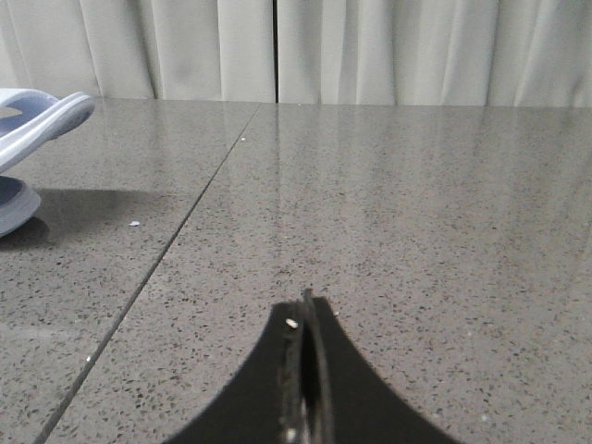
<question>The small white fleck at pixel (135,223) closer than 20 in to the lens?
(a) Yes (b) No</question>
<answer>(a)</answer>
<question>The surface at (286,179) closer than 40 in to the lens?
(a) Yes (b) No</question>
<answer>(a)</answer>
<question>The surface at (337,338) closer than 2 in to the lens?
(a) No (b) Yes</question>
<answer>(a)</answer>
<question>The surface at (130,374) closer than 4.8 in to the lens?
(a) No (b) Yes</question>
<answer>(a)</answer>
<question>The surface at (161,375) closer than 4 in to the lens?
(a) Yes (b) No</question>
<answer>(b)</answer>
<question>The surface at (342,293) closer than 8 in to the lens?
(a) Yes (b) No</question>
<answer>(b)</answer>
